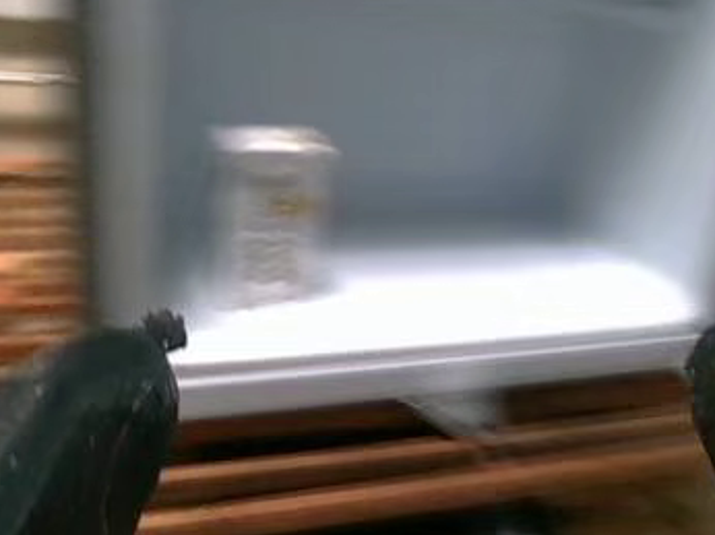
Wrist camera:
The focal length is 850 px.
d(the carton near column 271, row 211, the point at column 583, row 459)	8.5 in.
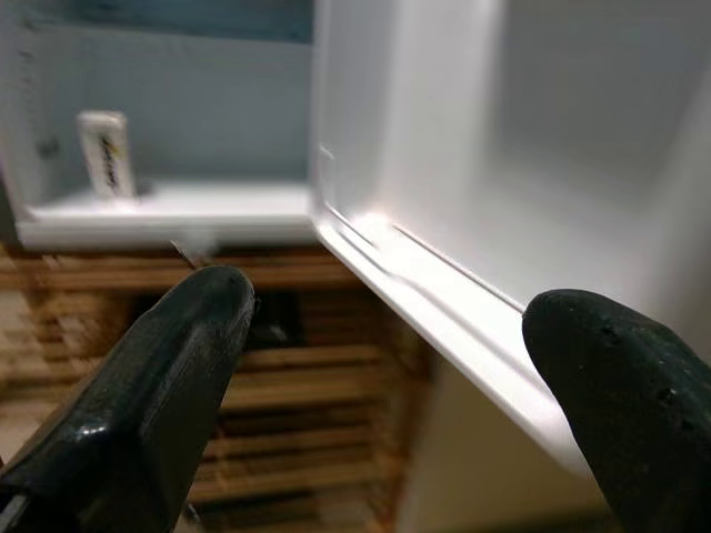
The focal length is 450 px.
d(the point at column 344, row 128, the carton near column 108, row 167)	11.7 in.
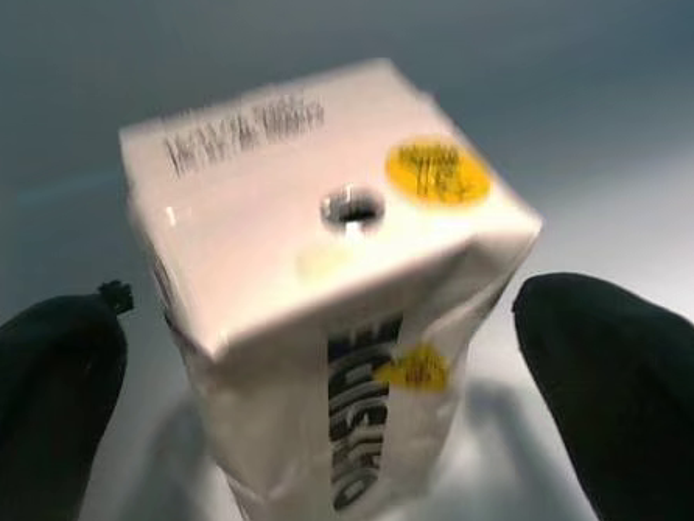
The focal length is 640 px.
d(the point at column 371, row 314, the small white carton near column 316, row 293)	0.4 in.
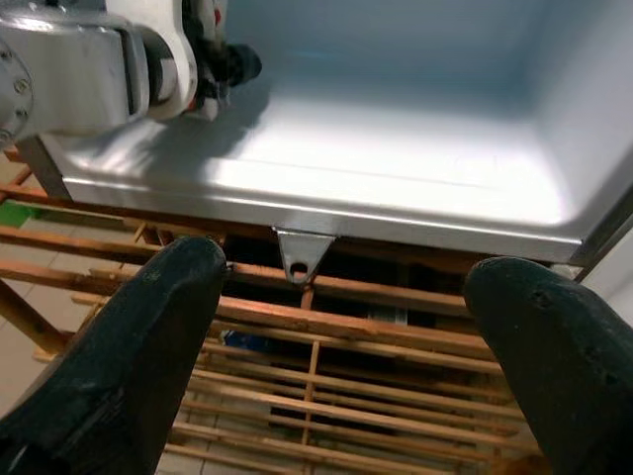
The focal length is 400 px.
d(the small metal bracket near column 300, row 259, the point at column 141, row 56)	5.9 in.
